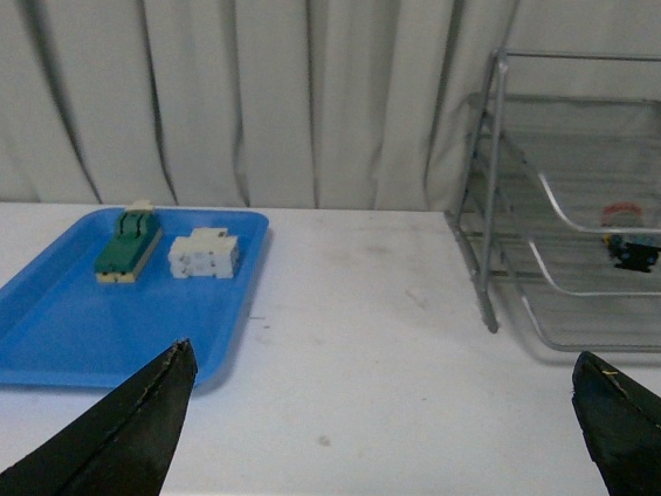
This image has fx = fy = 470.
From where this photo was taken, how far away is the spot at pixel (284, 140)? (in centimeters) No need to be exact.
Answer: 69cm.
